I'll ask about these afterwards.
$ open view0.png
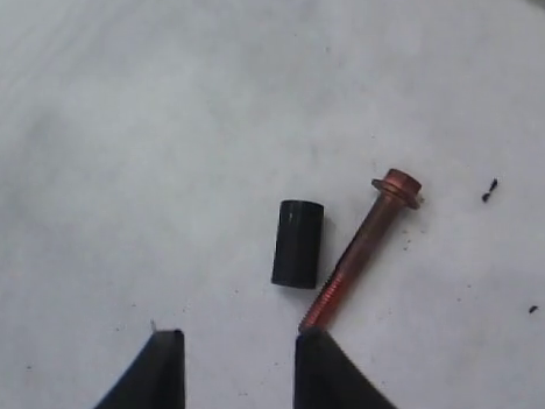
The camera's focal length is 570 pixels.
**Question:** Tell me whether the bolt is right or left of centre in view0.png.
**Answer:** right

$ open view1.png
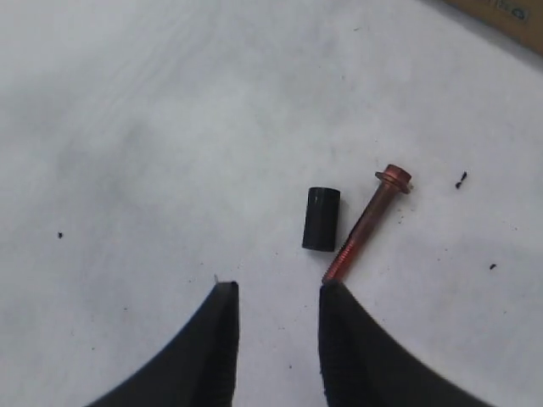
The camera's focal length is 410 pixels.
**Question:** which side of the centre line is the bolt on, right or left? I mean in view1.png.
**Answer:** right

